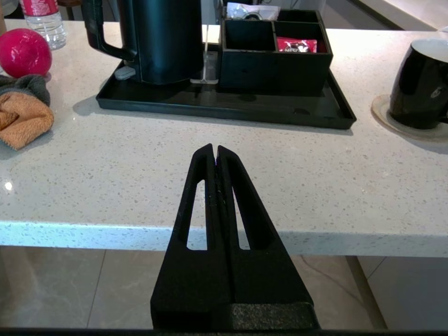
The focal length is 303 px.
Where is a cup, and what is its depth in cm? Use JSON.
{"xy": [430, 88], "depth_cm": 37.2}
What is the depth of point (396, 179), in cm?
34.3
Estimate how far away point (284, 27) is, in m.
0.498
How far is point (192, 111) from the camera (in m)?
0.426
